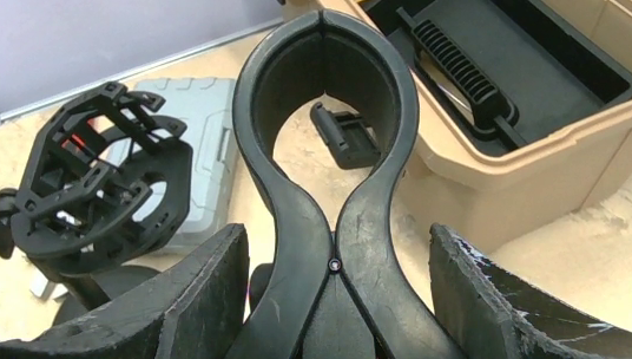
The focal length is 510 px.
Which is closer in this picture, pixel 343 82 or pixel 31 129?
pixel 343 82

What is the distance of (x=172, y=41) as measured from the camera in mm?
698

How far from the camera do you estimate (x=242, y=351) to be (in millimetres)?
102

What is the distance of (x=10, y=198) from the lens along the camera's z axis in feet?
0.96

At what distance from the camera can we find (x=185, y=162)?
30.2 cm

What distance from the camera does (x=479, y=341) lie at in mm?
93

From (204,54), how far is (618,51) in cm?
48.1

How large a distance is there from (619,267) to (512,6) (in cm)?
27.6

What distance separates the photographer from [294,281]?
10.8 cm

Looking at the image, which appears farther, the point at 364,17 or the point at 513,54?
the point at 513,54

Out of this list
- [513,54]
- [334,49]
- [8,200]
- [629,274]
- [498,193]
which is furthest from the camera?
[513,54]

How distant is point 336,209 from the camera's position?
1.638 feet

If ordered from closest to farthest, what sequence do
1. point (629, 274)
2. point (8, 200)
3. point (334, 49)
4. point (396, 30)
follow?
point (334, 49)
point (8, 200)
point (629, 274)
point (396, 30)

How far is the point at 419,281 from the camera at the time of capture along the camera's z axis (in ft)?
1.47

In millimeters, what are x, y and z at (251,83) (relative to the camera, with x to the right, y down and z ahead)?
(-15, -23, 126)

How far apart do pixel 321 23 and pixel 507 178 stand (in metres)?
0.22

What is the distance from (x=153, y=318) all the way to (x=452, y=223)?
34.1cm

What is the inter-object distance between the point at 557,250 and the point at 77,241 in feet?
1.30

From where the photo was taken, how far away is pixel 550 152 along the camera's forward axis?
31.2 cm

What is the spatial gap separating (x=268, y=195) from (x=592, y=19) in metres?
0.44

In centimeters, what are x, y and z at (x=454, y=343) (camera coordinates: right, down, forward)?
(2.8, 3.3, 10.3)

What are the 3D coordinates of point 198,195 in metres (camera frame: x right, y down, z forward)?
(-0.103, 0.014, 0.462)

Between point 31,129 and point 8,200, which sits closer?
point 8,200
